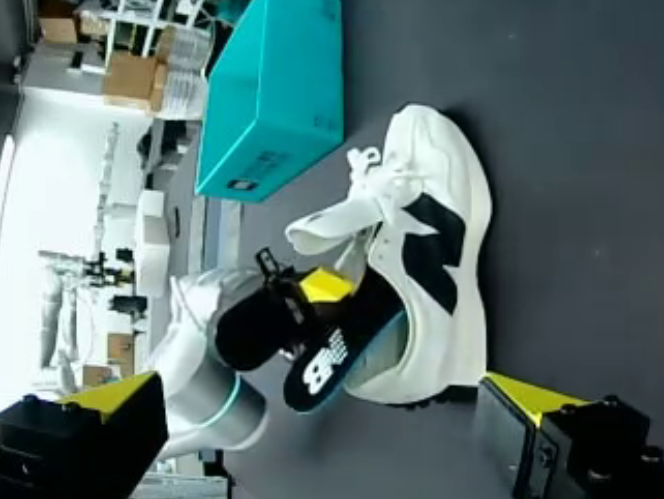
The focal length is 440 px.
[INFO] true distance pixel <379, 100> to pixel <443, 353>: 14.1 inches
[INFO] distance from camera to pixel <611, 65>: 10.6 inches
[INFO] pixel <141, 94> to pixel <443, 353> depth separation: 88.5 inches
